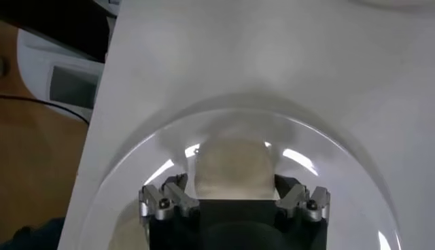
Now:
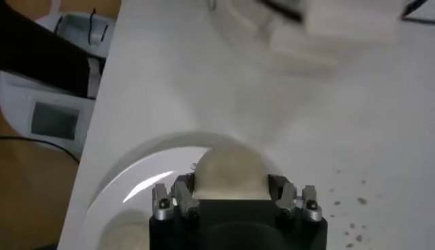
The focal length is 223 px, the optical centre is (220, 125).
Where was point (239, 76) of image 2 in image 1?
[311, 15]
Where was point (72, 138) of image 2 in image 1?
[91, 108]
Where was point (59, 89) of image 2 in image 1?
[77, 51]
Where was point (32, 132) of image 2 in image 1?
[51, 98]
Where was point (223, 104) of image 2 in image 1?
[287, 54]
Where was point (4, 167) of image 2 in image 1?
[27, 135]
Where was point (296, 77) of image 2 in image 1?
[397, 18]
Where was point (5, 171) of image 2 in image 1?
[29, 139]
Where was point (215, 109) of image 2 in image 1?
[274, 61]
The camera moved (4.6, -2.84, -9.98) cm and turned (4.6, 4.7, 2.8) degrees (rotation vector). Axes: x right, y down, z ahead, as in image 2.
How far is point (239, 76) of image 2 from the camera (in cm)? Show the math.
Match in image 1: (311, 15)
Lens distortion: small
Corrected for the turn = (311, 15) rotated by (-4.6, -4.7, -2.8) degrees = (283, 36)
Shift in x = 283 - 239 = 44 px
Pixels from centre = 283 - 220 = 63 px
Depth = (focal length × move right - pixels from centre × move ahead) / shift = (223 × 4.6 - 63 × (-9.98)) / 44 = (1025.8 - (-628.74)) / 44 = 1654.54 / 44 = 37.6 cm
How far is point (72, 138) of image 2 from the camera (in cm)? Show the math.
Match in image 1: (91, 108)
Lens distortion: small
Corrected for the turn = (91, 108) rotated by (-4.6, -4.7, -2.8) degrees = (65, 133)
Shift in x = 65 - 72 = -7 px, too small to triangulate
Depth ≈ 85.4 cm
